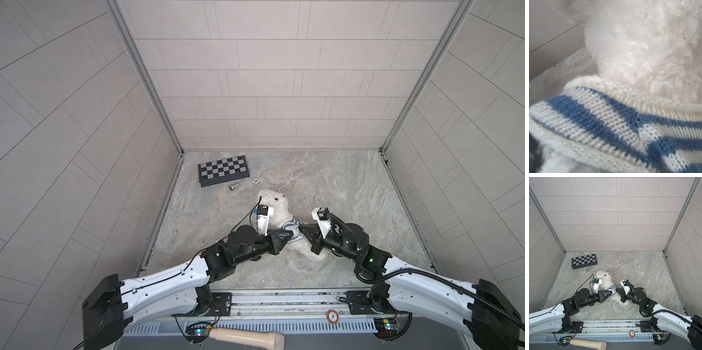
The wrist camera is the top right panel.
[request] Identify the one closer to the camera: the point at (590, 120) or the point at (691, 12).
[reply] the point at (590, 120)
[request] Identify the one closer to the camera: the point at (645, 28) or the point at (554, 145).
[reply] the point at (554, 145)
[request] In this photo, does the blue-and-white striped shirt at pixel (627, 126) lie less than 6 cm from the point the shot was taken from?
[reply] no
[request] Tell me the distance from the viewpoint to the point at (556, 155).
[reply] 8.7 cm
[request] does the point at (538, 136) sit further than 17 cm away from the lens
[reply] no
